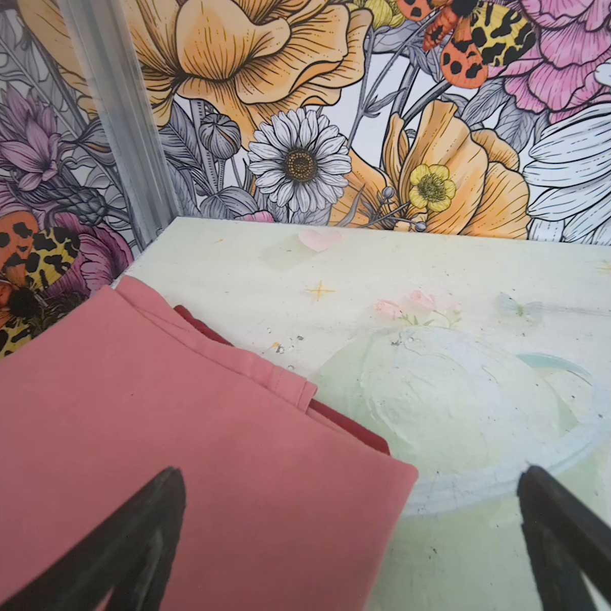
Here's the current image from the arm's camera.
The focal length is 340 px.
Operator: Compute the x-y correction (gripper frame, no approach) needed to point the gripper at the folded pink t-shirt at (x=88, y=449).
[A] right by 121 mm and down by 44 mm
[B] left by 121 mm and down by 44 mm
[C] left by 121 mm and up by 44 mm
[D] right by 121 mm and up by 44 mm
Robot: B
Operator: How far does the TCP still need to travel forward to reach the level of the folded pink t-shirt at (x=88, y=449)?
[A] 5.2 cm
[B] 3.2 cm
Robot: A
